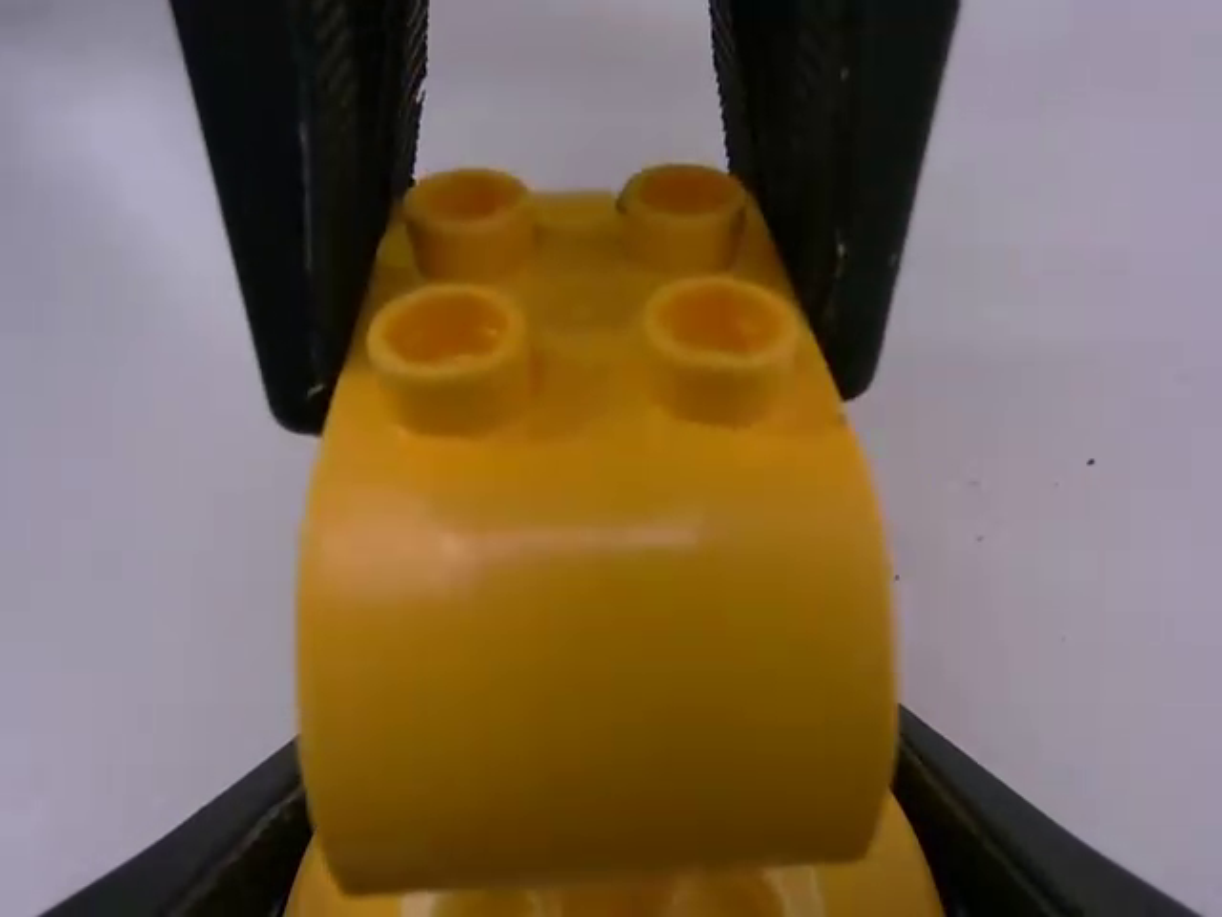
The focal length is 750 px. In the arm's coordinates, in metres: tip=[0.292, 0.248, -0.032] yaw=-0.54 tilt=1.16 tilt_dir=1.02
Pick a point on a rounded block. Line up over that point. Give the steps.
Rounded block: at (592, 553)
Going straight down, the gripper lands at: (618, 742)
Offset right in the picture ≈ -0.003 m
Offset up in the picture ≈ -0.011 m, after correcting for the viewing angle (in raw pixels, the point is above the landing spot)
Picture right, in the arm's axes = (cos(yaw), sin(yaw)) = (cos(-0.54), sin(-0.54)) = (0.858, -0.514)
Picture up, in the arm's axes = (-sin(yaw), cos(yaw)) = (0.514, 0.858)
Move = offset right · picture right + offset up · picture up = -0.003 · (0.858, -0.514) + (-0.011) · (0.514, 0.858) = (-0.008, -0.008) m
Goal = tip + move = (0.292, 0.248) + (-0.008, -0.008) = (0.284, 0.240) m
Distance to move = √((-0.008)² + (-0.008)²) = 0.011 m
Lined up before moving (within 0.02 m)? 0.011 < 0.02, so yes
